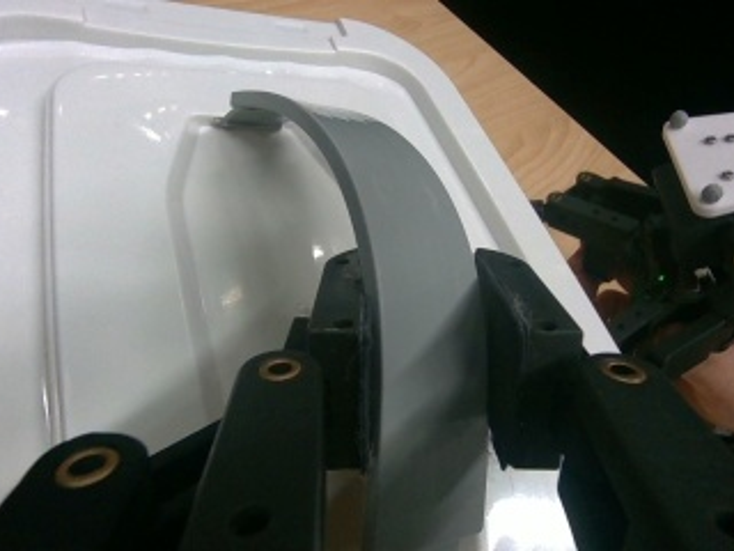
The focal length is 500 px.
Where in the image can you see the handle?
[395,230]

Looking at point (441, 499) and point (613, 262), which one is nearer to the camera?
point (441, 499)

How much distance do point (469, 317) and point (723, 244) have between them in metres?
0.163

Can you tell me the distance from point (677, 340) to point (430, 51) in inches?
14.28

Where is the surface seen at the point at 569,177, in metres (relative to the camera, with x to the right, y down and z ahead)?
(0.178, -0.085, 0.432)

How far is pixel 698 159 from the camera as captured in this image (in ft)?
0.624

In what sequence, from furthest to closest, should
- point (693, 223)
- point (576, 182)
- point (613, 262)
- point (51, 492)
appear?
1. point (576, 182)
2. point (613, 262)
3. point (693, 223)
4. point (51, 492)

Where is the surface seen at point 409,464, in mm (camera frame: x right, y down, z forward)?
(7, 30, 78)

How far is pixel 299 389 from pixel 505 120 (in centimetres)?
43.3

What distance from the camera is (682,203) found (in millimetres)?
206

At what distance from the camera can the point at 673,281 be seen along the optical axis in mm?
220

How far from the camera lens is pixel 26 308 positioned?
0.387 ft

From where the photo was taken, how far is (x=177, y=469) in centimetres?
6.7

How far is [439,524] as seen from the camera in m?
0.082

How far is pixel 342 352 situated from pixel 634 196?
0.758 feet

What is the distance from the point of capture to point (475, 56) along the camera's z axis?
49.8cm

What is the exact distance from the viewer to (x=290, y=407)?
0.212 feet

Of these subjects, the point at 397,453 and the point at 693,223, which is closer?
the point at 397,453

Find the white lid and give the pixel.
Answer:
(63, 230)
